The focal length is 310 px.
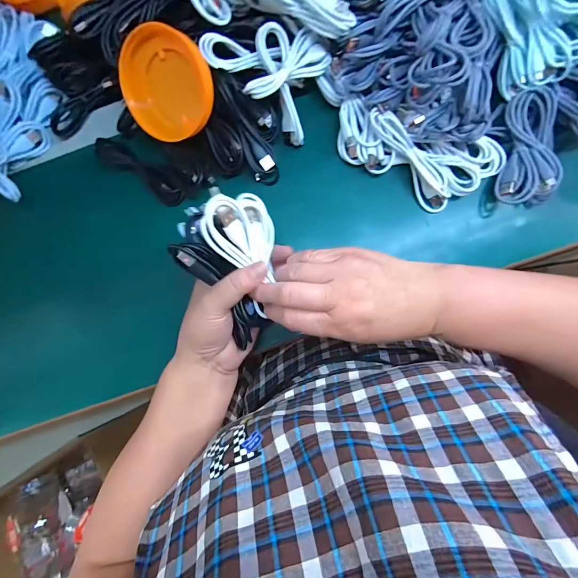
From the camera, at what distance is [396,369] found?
9.63 inches

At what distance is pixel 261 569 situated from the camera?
0.517ft

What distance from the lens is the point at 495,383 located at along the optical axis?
8.19 inches

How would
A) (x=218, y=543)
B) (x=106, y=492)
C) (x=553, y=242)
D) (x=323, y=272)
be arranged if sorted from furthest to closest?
(x=553, y=242) → (x=106, y=492) → (x=323, y=272) → (x=218, y=543)

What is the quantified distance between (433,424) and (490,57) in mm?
363

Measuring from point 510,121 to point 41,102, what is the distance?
527mm

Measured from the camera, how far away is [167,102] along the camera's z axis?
0.334 metres

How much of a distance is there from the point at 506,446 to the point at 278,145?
1.107 ft

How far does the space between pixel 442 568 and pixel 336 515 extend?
0.187 feet

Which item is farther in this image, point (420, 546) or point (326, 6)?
point (326, 6)

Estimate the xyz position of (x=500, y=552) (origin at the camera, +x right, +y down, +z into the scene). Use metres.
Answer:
(0.087, 0.108, 0.128)

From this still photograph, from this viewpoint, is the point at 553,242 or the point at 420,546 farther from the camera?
the point at 553,242

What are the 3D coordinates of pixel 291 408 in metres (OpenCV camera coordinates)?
(0.002, 0.092, 0.242)

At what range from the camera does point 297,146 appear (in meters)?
0.355

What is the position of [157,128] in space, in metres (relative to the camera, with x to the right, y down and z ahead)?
(-0.143, -0.174, 0.338)

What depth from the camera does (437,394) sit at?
208 millimetres

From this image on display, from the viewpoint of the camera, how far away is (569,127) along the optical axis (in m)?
0.330

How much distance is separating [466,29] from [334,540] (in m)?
0.438

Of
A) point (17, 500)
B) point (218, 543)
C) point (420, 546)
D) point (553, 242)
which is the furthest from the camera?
point (17, 500)

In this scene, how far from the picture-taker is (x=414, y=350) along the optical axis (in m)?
0.349

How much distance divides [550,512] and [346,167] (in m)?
0.324

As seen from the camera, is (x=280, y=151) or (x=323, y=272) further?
(x=280, y=151)

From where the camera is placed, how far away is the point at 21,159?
1.219 feet
